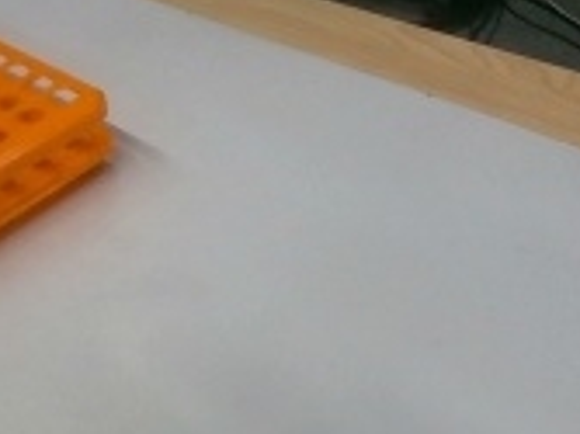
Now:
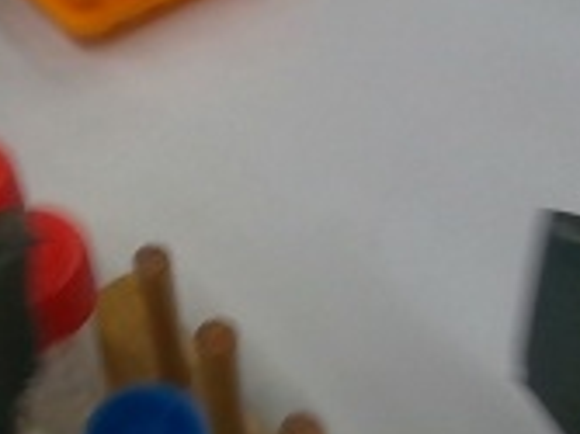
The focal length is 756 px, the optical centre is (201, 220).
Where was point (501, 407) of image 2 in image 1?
out of view
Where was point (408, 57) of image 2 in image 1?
[250, 250]
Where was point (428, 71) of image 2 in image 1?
[270, 262]
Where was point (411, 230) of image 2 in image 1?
out of view
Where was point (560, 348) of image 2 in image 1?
on the gripper
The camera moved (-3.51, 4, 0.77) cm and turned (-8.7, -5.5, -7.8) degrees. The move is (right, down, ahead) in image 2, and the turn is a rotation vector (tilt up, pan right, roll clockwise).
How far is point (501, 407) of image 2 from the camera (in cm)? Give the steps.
In image 1: out of view, so can't triangulate
Depth by eye ≈ 22.9 cm
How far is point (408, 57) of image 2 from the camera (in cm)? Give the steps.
In image 1: (250, 250)
Lens distortion: small
Without the rotation = (250, 250) rotated by (8.7, 5.5, 7.8) degrees = (327, 146)
Disparity in y = 146 − 57 = 89 px
Pixels from centre = 146 − 220 = -74 px
Depth = (focal length × move down − pixels from centre × move ahead) / disparity = (756 × 4 − (-74) × 0.77) / 89 = (3024 − (-56.98)) / 89 = 3080.98 / 89 = 34.6 cm
